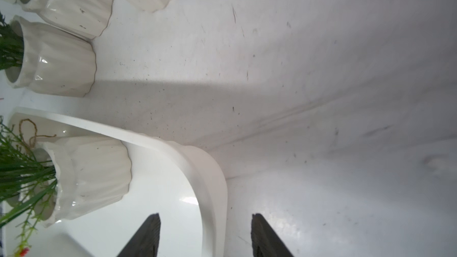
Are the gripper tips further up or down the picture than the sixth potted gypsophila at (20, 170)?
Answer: In the picture, the gripper tips appear further down.
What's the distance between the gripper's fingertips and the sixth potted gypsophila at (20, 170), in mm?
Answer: Estimated at 198 mm.
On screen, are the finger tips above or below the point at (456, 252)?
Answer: The finger tips appear above the point at (456, 252) in the 2D image.
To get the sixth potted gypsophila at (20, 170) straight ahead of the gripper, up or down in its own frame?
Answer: Shift down.
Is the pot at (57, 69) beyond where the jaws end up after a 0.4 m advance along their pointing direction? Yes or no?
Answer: No
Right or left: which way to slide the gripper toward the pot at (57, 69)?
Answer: That's left.
